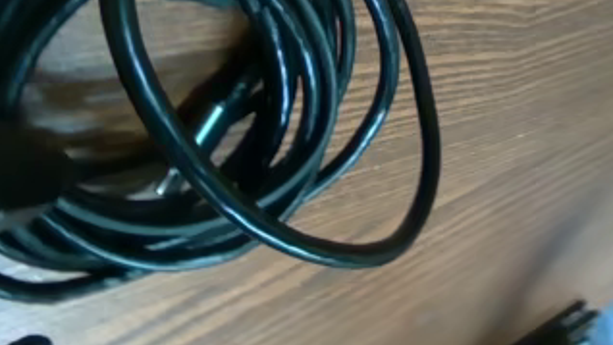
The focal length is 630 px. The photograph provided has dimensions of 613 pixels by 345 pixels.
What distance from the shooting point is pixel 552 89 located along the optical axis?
0.288 m

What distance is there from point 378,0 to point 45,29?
0.072 m

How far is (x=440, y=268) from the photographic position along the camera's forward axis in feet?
1.070

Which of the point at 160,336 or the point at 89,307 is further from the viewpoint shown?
the point at 160,336

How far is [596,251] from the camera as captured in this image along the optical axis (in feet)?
1.602

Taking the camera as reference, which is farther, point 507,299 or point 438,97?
point 507,299

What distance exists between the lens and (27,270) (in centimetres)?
17.0

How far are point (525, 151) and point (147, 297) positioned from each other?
19.8 cm

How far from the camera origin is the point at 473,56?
0.234 metres

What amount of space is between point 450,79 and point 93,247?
149 mm

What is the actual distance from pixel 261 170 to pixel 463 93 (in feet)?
0.369

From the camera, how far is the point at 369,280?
286 millimetres

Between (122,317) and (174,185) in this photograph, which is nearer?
(174,185)

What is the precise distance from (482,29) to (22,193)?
0.582ft

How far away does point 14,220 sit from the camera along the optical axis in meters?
0.102

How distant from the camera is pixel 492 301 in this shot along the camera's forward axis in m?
0.403

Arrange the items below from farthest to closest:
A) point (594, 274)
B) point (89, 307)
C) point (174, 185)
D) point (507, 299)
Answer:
point (594, 274), point (507, 299), point (89, 307), point (174, 185)

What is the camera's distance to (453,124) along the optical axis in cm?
25.4

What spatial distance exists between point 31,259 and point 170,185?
0.040 m

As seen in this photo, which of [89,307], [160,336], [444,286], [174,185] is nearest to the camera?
[174,185]

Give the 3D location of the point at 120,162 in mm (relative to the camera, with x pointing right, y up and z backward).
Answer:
(-48, 3, -168)

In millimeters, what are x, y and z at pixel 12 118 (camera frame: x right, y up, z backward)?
(-53, 10, -117)

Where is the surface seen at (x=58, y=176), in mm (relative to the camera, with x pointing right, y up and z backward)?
(-43, -1, -111)
